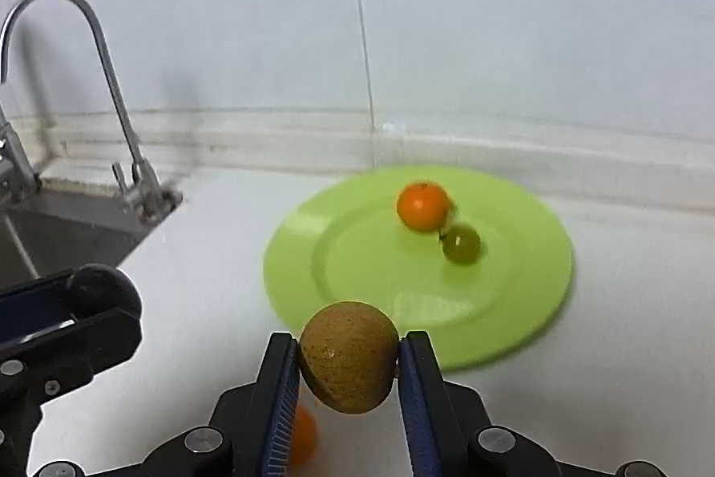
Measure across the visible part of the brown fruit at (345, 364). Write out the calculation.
Real size ≈ 2.7 cm
Endpoints: (339, 412), (354, 301)
Size in pixels = sqrt((354 - 339)^2 + (412 - 301)^2) = 112 px
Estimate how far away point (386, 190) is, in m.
0.423
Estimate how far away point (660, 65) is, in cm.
32.9
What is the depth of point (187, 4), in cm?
45.2
